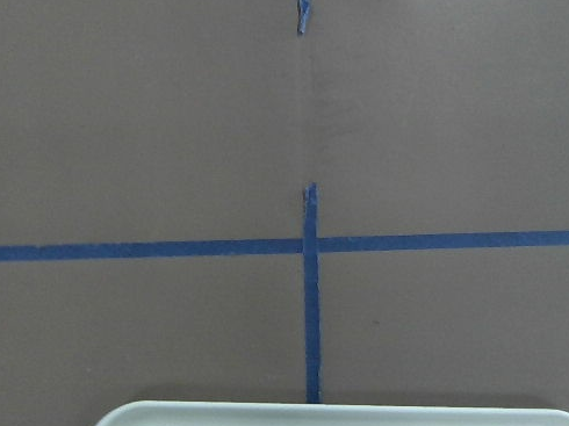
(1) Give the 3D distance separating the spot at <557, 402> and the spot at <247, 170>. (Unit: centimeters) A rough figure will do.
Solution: roughly 26 centimeters
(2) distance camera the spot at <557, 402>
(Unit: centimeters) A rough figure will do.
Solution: roughly 35 centimeters
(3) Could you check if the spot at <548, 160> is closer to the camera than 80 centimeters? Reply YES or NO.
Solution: YES
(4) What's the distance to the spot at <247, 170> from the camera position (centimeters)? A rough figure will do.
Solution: roughly 36 centimeters
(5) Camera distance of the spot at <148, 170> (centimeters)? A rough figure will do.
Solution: roughly 36 centimeters
